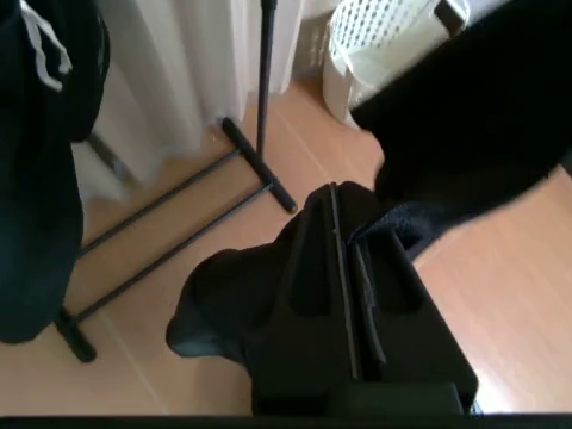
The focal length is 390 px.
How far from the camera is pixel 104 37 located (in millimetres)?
682

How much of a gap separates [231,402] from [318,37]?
119.1 cm

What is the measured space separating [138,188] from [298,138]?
1.883 ft

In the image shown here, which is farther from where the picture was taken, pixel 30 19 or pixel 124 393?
pixel 124 393

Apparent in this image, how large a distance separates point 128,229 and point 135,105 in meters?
0.427

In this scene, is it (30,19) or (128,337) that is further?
(128,337)

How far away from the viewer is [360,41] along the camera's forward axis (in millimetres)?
1442

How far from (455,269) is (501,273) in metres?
0.172

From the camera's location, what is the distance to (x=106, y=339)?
1.182 metres

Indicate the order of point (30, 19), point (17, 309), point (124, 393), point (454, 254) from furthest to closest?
point (454, 254) > point (124, 393) > point (17, 309) > point (30, 19)

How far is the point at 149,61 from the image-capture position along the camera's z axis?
0.871 meters

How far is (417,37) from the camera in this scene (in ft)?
4.429

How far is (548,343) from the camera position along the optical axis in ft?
4.176

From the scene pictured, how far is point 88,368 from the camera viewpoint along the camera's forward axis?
1150 millimetres

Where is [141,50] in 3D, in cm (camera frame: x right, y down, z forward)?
(-30.3, -34.4, 83.6)

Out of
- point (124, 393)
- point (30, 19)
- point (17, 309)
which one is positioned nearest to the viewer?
point (30, 19)

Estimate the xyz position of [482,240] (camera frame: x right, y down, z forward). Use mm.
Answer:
(711, 93, 1372)

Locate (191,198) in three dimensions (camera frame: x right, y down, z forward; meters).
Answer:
(-0.315, -0.054, 1.327)

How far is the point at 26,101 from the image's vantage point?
0.486m

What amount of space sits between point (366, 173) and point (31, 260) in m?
1.091

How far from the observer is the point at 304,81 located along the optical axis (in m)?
1.492

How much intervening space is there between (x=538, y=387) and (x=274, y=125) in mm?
1264
